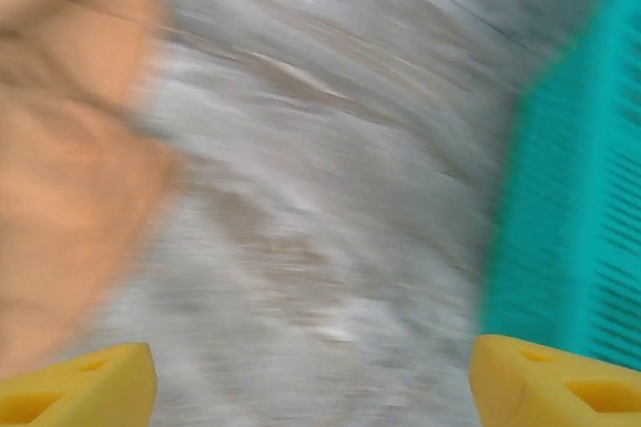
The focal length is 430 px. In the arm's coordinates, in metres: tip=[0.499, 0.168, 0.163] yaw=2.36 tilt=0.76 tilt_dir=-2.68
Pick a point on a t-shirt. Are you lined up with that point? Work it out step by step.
T-shirt: at (29, 151)
Going straight down, the gripper lands at: (232, 335)
Gap right in the picture: about -0.105 m
Gap up in the picture: about 0.092 m
Picture right, in the arm's axes = (cos(yaw), sin(yaw)) = (cos(2.36), sin(2.36)) = (-0.710, 0.704)
Picture up, in the arm's axes = (-sin(yaw), cos(yaw)) = (-0.704, -0.710)
Move = gap right * picture right + gap up * picture up = -0.105 * (-0.710, 0.704) + 0.092 * (-0.704, -0.710) = (0.010, -0.139) m
New position = tip + move = (0.499, 0.168) + (0.010, -0.139) = (0.509, 0.029) m
Distance to move = sqrt(0.010^2 + (-0.139)^2) = 0.139 m
Lined up (within 0.02 m)? 0.139 >= 0.02, so no
